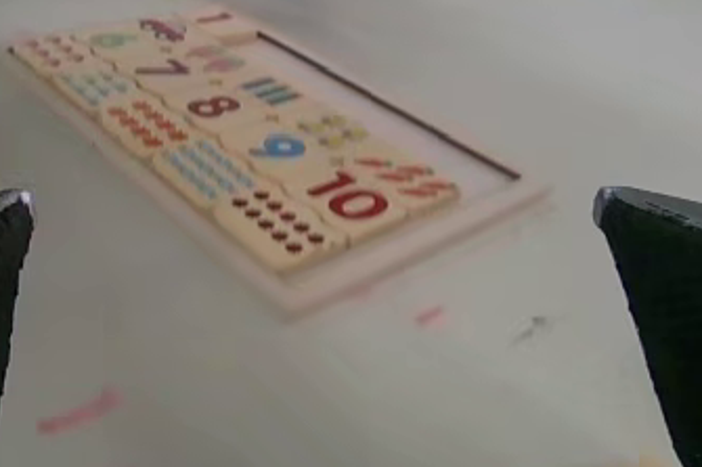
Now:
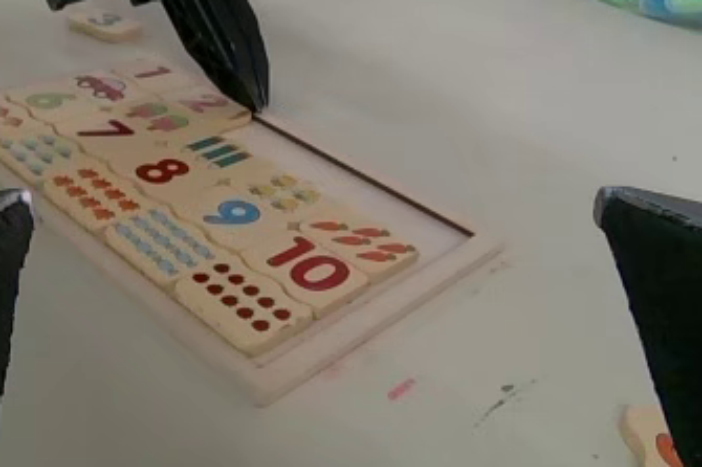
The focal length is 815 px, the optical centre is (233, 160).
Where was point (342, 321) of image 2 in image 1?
[377, 249]
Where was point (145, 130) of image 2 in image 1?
[201, 70]
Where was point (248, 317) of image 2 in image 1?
[282, 240]
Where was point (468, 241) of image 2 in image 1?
[513, 184]
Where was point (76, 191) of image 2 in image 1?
[128, 121]
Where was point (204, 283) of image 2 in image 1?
[242, 208]
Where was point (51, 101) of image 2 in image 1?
[113, 41]
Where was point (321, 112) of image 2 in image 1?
[377, 59]
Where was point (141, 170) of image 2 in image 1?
[193, 105]
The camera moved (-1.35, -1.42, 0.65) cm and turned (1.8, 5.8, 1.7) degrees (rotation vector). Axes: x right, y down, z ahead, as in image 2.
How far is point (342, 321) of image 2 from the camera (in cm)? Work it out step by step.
Match in image 1: (377, 249)
Lens distortion: small
Corrected for the turn = (377, 249) rotated by (-1.8, -5.8, -1.7) degrees = (296, 271)
Parallax in y = 271 − 321 = -50 px
Pixels from centre = 271 − 160 = 111 px
Depth = (focal length × move down − pixels from centre × move ahead) / parallax = (815 × (-1.42) − 111 × 0.65) / (-50) = (-1157.3 − 72.15) / (-50) = -1229.45 / (-50) = 24.6 cm
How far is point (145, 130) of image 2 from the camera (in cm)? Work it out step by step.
Match in image 1: (201, 70)
Lens distortion: small
Corrected for the turn = (201, 70) rotated by (-1.8, -5.8, -1.7) degrees = (116, 97)
Parallax in y = 97 − 130 = -33 px
Pixels from centre = 97 − 160 = -63 px
Depth = (focal length × move down − pixels from centre × move ahead) / parallax = (815 × (-1.42) − (-63) × 0.65) / (-33) = (-1157.3 − (-40.95)) / (-33) = -1116.35 / (-33) = 33.8 cm
